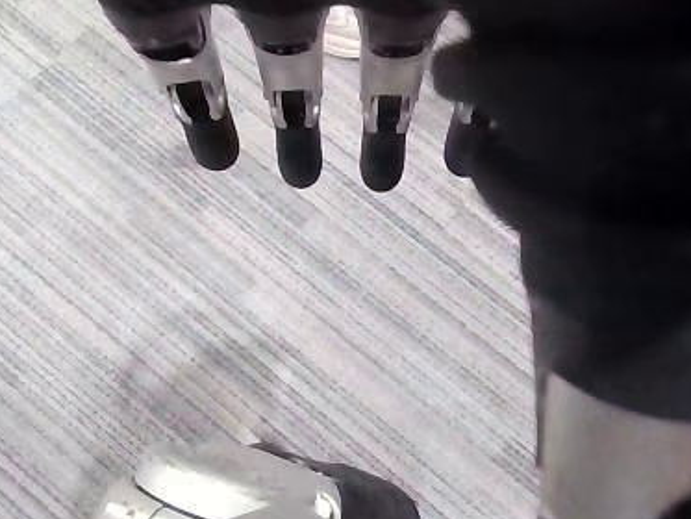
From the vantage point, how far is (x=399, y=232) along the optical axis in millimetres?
618

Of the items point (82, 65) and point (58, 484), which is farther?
point (82, 65)

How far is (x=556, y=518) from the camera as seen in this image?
92mm

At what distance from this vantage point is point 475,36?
0.228ft

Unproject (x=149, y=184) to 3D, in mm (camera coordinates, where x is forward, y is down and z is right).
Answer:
(623, -79, -210)

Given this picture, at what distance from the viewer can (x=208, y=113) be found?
159 mm

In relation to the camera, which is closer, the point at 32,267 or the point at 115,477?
the point at 115,477

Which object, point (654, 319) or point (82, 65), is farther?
point (82, 65)

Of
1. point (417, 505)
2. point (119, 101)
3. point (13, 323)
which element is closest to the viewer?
point (417, 505)

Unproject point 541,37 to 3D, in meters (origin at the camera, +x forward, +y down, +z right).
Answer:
(0.062, -0.023, 0.021)

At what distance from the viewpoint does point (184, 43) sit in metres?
0.125

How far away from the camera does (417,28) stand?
119 mm

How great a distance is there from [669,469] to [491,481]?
1.626ft

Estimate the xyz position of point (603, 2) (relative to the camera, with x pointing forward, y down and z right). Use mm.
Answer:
(57, -25, 25)

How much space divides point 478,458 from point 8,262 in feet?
1.690

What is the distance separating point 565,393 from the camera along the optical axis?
0.081 metres

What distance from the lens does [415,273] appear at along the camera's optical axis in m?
0.603

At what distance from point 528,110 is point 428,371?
1.704ft

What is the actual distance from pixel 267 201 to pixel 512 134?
56.5 centimetres

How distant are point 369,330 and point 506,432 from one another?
0.561 feet

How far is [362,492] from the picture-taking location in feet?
1.679

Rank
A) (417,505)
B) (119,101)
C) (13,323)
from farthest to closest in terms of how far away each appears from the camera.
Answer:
1. (119,101)
2. (13,323)
3. (417,505)

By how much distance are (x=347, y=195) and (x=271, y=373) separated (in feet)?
0.696
